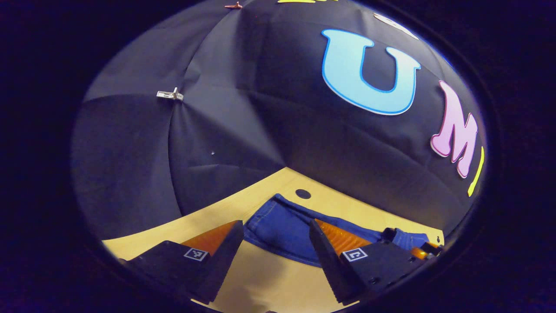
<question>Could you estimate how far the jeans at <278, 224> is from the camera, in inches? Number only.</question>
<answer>11.3</answer>
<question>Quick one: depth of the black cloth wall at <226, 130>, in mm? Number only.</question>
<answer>490</answer>
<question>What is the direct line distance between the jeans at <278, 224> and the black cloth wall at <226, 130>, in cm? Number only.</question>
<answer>40.5</answer>
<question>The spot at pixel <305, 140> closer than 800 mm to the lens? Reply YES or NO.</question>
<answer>YES</answer>
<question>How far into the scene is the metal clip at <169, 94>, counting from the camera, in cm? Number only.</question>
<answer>31.3</answer>
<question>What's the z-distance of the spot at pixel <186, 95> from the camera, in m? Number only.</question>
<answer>0.378</answer>
